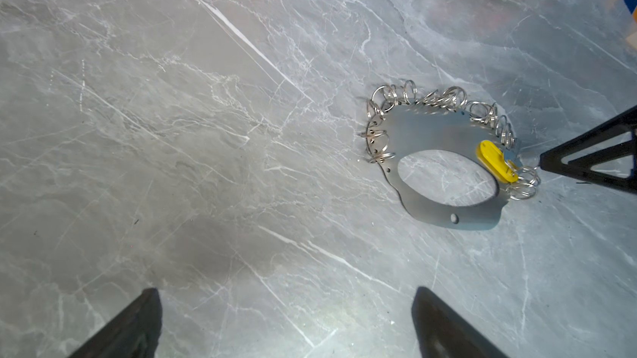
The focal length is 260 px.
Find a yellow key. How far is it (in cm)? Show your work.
Location: (500, 167)
Opposite edges: (479, 144), (514, 181)
Size in the image = sqrt((514 - 479)^2 + (181 - 144)^2) = 51 px
Real size: about 4.9 cm
Depth = focal length * real size / size in the image = 260 * 4.9 / 51 = 25.0 cm
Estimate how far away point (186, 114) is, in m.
0.203
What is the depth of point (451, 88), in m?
0.282
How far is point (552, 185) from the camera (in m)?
0.279
